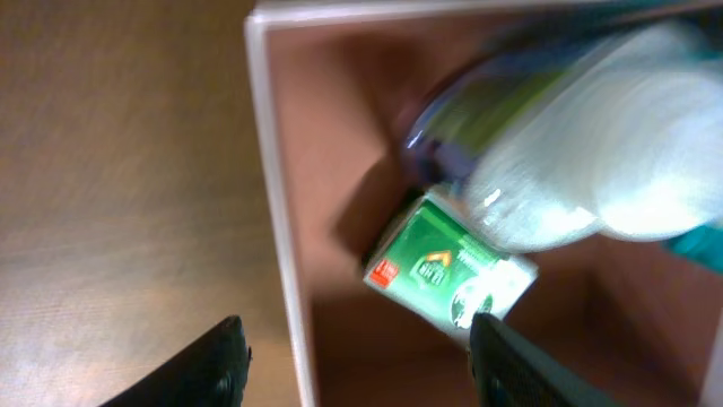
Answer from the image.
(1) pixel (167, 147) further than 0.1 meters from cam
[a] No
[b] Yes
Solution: b
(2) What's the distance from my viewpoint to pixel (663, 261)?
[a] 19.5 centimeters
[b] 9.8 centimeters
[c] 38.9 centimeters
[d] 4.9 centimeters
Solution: a
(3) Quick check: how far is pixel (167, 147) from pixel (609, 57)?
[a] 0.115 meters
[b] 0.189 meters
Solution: b
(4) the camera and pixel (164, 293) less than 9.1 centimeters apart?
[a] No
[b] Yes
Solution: a
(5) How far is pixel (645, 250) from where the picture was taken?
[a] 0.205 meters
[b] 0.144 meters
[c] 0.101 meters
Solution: a
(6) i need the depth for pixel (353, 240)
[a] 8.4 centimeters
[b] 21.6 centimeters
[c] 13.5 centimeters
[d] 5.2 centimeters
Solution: b
